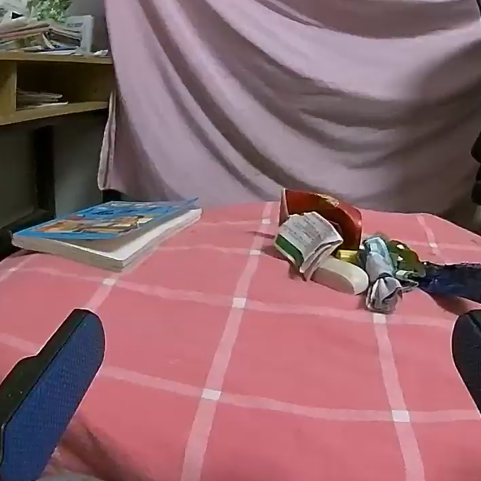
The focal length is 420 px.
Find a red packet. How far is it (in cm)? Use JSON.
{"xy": [340, 213], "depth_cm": 40.0}
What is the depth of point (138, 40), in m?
1.127
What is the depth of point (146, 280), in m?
0.325
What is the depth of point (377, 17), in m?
1.120
